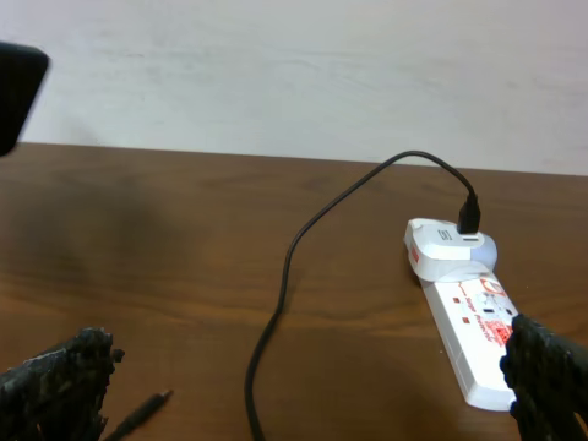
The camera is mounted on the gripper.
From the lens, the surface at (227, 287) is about 35.2 cm away.
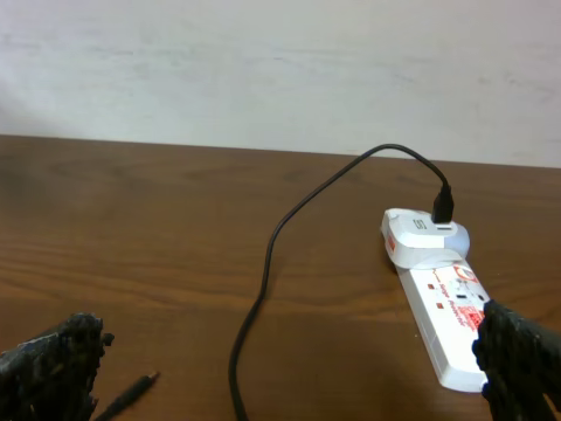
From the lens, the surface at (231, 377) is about 26.2 cm away.
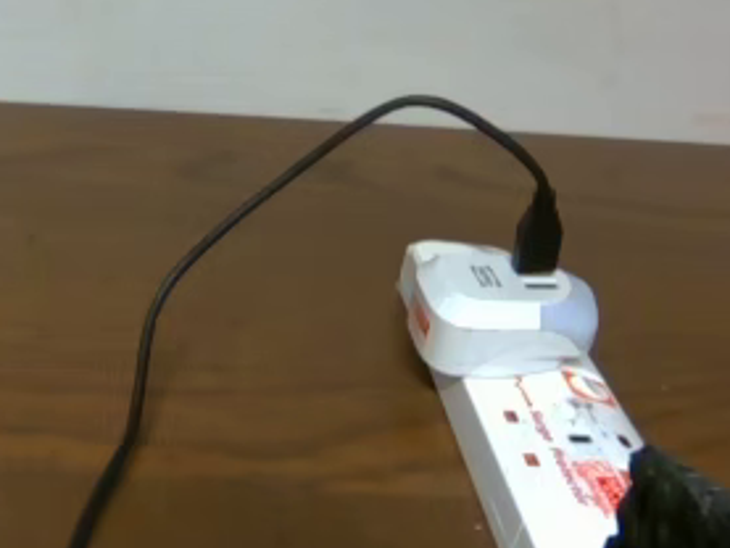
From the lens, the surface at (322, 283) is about 43.6 cm away.
